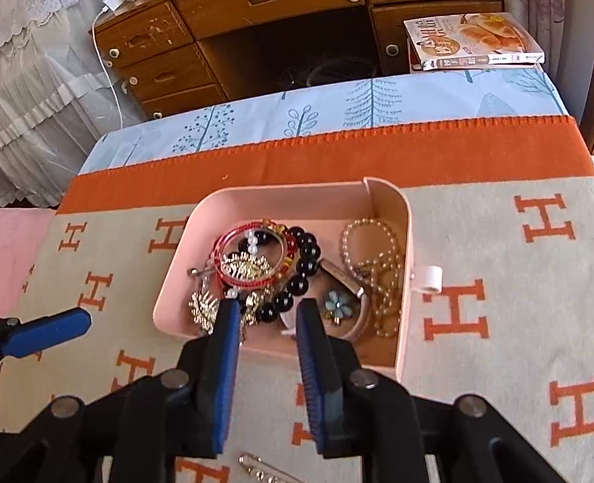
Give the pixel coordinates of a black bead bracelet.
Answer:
[304,257]

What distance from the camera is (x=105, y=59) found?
95.6cm

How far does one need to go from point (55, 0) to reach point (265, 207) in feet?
4.001

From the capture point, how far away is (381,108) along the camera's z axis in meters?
0.361

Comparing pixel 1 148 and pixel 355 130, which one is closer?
pixel 355 130

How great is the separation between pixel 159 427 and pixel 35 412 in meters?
0.371

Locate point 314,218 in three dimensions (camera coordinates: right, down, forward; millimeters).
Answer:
(15, -19, 304)

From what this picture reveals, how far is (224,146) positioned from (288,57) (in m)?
0.947

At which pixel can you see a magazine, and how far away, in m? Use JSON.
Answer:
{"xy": [473, 41], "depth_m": 0.525}

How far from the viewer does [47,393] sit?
11.58 inches

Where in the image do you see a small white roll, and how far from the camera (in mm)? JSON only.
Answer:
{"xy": [429, 278], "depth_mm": 221}

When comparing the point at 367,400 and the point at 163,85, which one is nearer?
the point at 367,400

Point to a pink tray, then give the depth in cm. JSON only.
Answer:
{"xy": [171, 281], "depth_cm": 26.9}

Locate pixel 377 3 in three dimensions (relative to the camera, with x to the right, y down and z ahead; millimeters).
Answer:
(205, -557, 714)

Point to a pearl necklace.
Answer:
(375, 263)

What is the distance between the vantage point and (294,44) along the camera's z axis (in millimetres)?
1111

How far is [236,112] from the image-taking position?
0.438 meters

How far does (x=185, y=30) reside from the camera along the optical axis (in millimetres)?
856

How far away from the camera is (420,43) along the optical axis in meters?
0.558

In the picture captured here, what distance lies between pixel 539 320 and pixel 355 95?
0.301 m

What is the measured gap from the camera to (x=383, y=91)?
37.4 centimetres

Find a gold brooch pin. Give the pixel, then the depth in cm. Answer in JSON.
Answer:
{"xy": [275, 473], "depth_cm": 20.9}

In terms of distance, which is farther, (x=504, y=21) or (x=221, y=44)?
(x=221, y=44)
